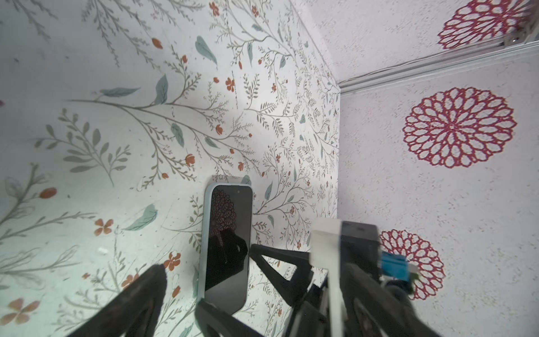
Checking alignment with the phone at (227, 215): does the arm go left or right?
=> left
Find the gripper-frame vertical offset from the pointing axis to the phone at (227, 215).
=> 6.4 centimeters down
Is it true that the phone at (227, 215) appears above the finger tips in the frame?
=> yes
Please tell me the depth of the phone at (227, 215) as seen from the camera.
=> 22.9 centimeters
